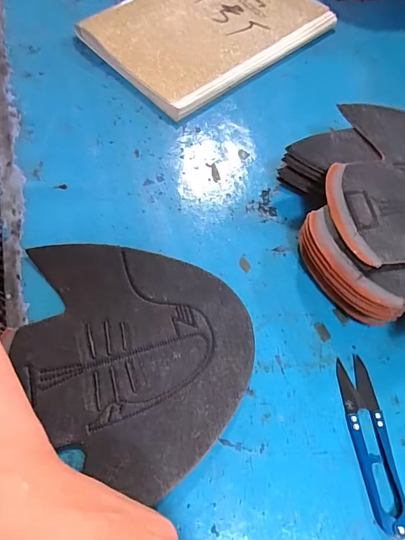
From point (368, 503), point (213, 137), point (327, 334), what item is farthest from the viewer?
point (213, 137)

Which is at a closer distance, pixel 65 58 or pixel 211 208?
pixel 211 208

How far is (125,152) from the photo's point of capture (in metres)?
0.369

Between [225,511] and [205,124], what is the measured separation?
12.76 inches

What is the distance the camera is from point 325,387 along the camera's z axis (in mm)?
282

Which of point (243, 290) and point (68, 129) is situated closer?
point (243, 290)

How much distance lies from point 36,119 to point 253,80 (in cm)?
23.1

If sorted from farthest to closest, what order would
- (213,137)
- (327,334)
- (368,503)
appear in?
(213,137) > (327,334) > (368,503)

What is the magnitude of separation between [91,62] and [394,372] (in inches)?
17.04

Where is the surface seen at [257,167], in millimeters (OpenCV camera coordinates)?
(51, -97, 368)

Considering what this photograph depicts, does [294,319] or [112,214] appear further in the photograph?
[112,214]

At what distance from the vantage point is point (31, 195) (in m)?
0.343

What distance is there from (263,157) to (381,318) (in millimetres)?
182

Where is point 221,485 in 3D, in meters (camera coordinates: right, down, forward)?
(0.012, 0.134, 0.252)

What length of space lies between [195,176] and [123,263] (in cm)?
11.3

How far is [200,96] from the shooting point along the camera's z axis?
39.3 cm

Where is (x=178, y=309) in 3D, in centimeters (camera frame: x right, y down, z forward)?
(-1.8, 2.9, 29.6)

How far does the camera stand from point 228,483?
0.829 ft

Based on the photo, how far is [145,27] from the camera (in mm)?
432

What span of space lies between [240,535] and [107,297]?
0.175 meters

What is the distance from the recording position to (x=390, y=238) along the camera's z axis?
0.277 m

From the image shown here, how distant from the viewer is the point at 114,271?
1.000 feet

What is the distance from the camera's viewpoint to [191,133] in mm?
383
